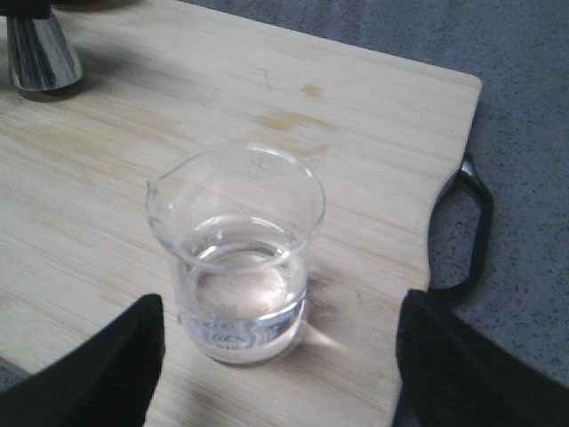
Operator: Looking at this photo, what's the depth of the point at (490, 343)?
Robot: approx. 0.087 m
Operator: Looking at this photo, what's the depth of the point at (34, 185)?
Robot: approx. 0.202 m
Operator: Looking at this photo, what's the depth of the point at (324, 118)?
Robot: approx. 0.252 m
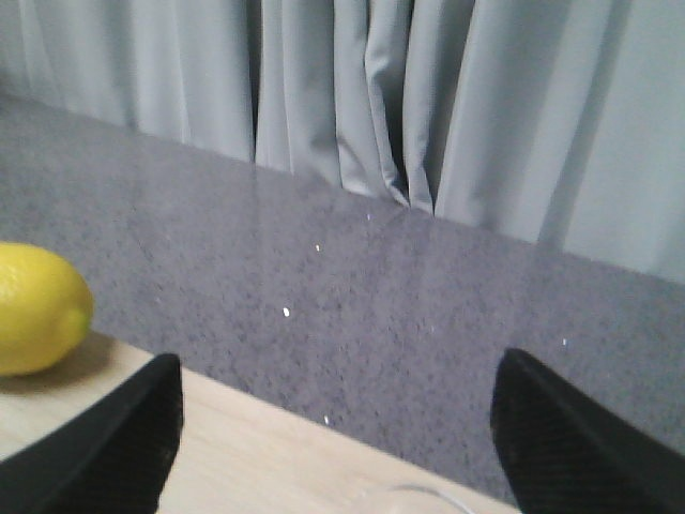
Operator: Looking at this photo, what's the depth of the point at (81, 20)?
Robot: approx. 0.666 m
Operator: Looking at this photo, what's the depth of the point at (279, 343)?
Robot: approx. 0.350 m
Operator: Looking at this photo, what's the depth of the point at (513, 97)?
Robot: approx. 0.487 m
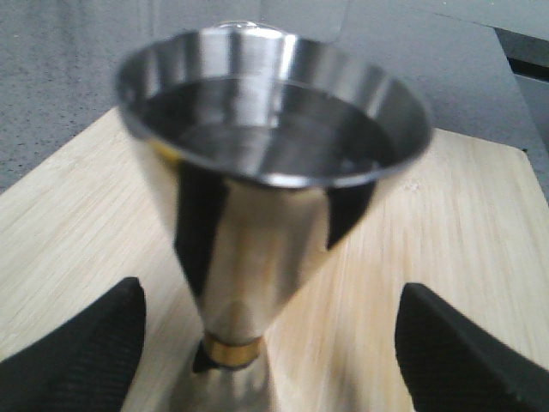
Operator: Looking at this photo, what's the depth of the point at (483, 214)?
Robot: approx. 0.246 m
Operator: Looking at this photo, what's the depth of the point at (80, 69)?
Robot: approx. 0.342 m
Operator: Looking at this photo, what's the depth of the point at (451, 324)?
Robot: approx. 0.090 m
